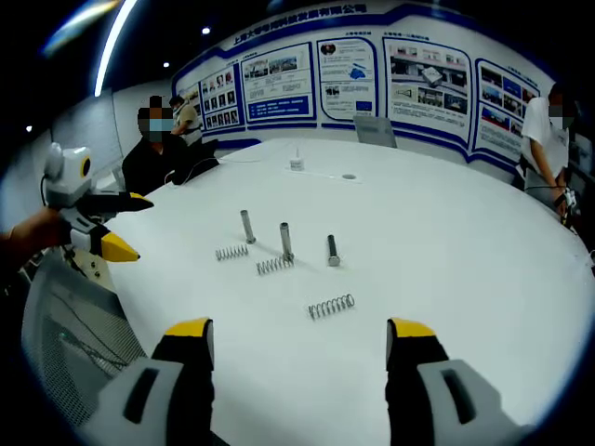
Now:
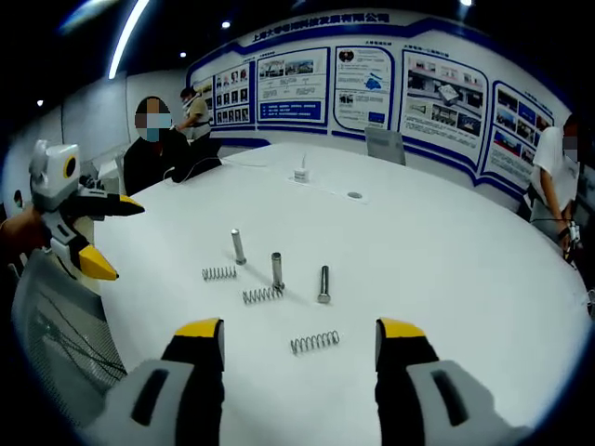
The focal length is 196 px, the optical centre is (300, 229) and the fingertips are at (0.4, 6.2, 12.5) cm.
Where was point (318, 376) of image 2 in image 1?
[337, 337]
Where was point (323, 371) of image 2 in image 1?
[341, 331]
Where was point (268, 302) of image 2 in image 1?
[280, 271]
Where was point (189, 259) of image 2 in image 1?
[200, 245]
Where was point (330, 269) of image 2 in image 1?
[335, 238]
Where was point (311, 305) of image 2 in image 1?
[323, 270]
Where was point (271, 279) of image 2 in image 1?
[281, 250]
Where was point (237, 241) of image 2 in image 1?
[246, 220]
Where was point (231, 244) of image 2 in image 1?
[241, 225]
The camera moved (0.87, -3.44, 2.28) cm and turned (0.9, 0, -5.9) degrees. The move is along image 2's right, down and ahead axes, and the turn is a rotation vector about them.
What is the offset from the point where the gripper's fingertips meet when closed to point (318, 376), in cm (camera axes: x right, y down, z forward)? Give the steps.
In image 1: (337, 337)
Lens distortion: too large to triangulate
Depth ≈ 15.7 cm
Right of the camera ≈ 1.8 cm
Down from the camera ≈ 14.9 cm
From the fingertips = (right, down, depth) − fingertips = (1.8, 14.9, 15.7) − (0.4, 6.2, 12.5) = (1.4, 8.7, 3.2) cm
Between the fingers? no
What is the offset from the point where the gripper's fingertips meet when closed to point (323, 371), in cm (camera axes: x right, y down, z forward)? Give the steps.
In image 1: (341, 331)
Lens distortion: too large to triangulate
Depth ≈ 16.2 cm
Right of the camera ≈ 2.4 cm
Down from the camera ≈ 14.5 cm
From the fingertips = (right, down, depth) − fingertips = (2.4, 14.5, 16.2) − (0.4, 6.2, 12.5) = (2.0, 8.3, 3.7) cm
Between the fingers? no
